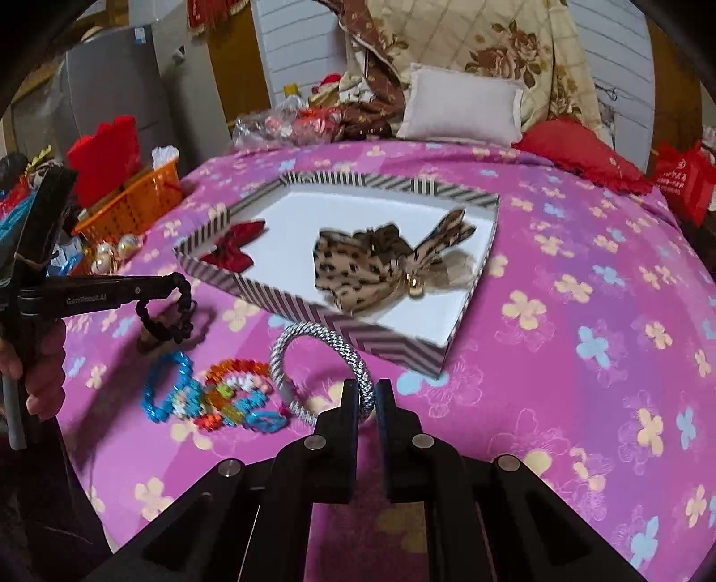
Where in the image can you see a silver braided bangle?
[322, 358]

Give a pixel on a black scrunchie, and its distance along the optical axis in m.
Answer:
(168, 309), 0.262 m

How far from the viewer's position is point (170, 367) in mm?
203

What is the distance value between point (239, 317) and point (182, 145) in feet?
6.01

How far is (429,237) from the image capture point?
210mm

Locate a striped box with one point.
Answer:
(358, 334)

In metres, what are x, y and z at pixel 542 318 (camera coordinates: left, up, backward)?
(-0.149, 0.000, -0.190)

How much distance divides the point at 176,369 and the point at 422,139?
0.90 meters

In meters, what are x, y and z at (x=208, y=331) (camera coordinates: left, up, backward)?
(0.140, -0.013, -0.228)

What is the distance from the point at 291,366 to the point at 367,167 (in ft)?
1.29

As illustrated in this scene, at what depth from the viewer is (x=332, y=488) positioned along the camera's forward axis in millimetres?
65

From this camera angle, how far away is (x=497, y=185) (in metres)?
0.38

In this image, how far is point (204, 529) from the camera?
0.04m

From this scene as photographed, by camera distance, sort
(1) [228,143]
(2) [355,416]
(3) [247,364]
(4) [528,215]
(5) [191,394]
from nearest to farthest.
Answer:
(2) [355,416], (5) [191,394], (3) [247,364], (4) [528,215], (1) [228,143]

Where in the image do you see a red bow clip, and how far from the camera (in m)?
(231,249), 0.293 m

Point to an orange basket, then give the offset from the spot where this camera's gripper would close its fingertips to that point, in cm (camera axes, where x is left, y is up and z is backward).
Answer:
[134,202], offset (52.0, 30.4, -30.7)

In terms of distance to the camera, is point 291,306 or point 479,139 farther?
point 479,139

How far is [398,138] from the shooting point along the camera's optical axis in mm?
789

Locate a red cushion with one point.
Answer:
(582,152)

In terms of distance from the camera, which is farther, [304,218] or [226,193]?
[226,193]

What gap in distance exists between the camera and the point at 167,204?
52.8 cm

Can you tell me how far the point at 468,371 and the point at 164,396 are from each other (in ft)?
0.78

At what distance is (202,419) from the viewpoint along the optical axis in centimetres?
15.6
